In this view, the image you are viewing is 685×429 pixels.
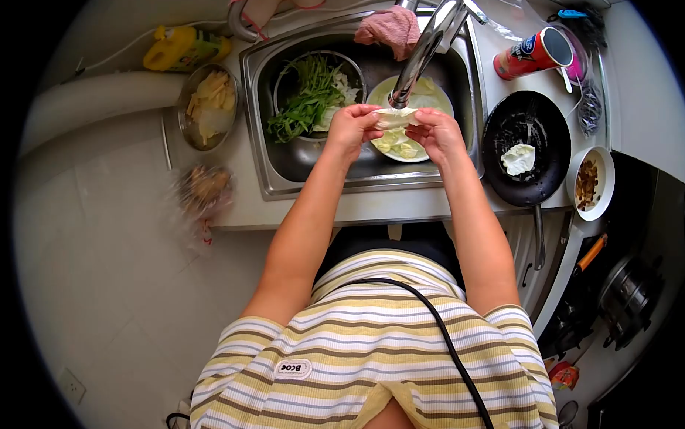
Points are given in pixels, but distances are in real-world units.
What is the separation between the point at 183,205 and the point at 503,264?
2.299ft

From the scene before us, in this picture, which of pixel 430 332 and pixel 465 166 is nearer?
pixel 430 332

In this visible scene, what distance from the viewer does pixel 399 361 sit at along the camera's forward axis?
0.562 ft

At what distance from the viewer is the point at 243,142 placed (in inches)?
21.71

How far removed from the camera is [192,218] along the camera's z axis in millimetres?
486

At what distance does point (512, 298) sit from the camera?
0.244 m

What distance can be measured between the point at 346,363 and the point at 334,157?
28.5 cm

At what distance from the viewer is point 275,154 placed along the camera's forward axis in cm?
60.1

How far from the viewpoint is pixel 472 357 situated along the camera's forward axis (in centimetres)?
15.5

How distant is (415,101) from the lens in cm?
49.7

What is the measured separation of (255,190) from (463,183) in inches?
20.38

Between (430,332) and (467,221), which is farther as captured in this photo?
(467,221)

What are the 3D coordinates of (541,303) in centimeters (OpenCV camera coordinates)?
(73.0, 33.3, 54.0)

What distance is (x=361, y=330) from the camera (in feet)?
0.686

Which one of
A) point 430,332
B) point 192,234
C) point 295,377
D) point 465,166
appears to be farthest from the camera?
point 192,234

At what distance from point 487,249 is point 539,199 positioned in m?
0.297

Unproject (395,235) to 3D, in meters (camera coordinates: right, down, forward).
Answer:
(0.187, 0.075, 0.785)

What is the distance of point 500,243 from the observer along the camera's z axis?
0.278 metres

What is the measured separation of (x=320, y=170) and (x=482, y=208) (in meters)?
0.261

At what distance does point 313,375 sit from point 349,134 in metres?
0.325

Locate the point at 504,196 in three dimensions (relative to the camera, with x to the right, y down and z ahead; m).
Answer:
(0.382, -0.043, 0.437)

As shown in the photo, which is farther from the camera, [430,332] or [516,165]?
[516,165]

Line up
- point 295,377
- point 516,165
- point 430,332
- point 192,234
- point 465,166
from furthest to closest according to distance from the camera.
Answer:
1. point 192,234
2. point 516,165
3. point 465,166
4. point 430,332
5. point 295,377
